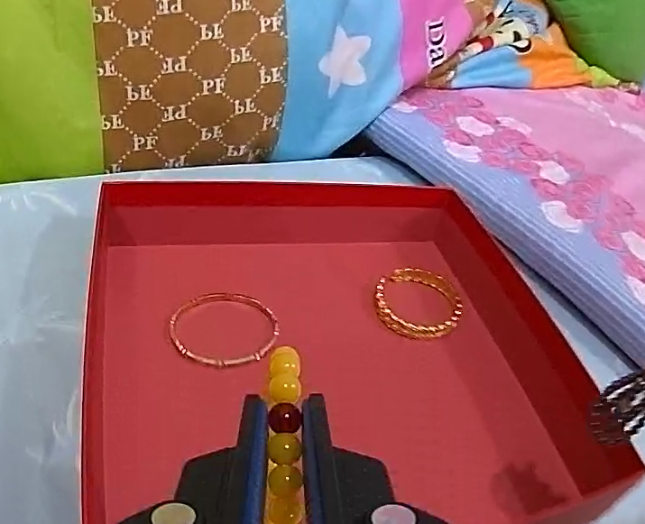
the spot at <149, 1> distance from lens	32.7 cm
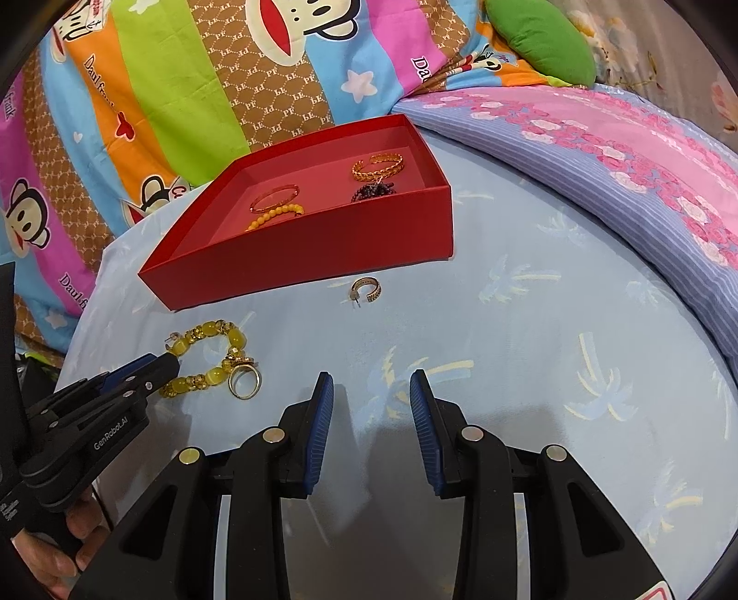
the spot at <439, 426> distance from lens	8.2 cm
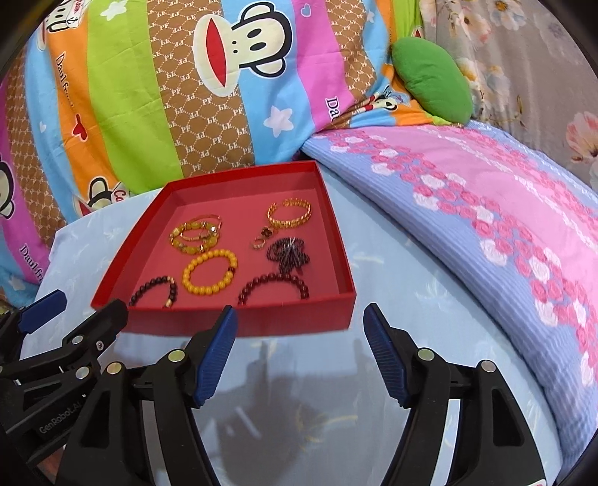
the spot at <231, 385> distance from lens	15.2 cm
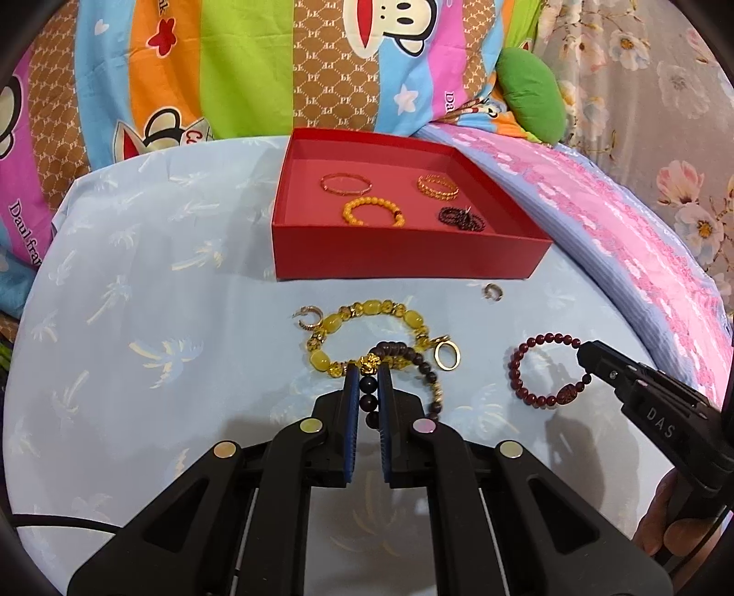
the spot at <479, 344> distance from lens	19.4 cm
